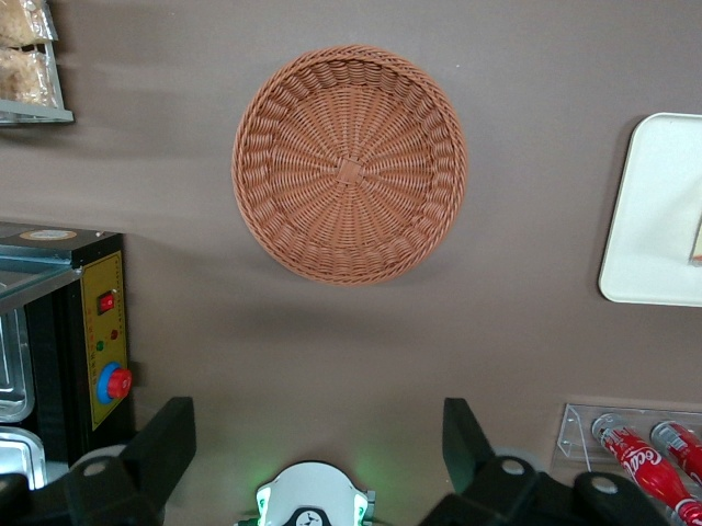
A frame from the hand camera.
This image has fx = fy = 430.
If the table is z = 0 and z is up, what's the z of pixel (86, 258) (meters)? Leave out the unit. 0.097
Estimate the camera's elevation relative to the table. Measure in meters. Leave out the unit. 0.599
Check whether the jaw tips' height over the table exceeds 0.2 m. Yep.
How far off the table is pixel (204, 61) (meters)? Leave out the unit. 0.000
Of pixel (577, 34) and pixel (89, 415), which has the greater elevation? pixel (89, 415)
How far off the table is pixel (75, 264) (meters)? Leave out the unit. 0.118
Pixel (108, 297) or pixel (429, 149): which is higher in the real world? pixel (108, 297)
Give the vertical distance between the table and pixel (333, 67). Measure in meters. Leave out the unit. 0.043
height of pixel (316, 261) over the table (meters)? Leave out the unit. 0.036
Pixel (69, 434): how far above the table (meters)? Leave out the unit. 0.129
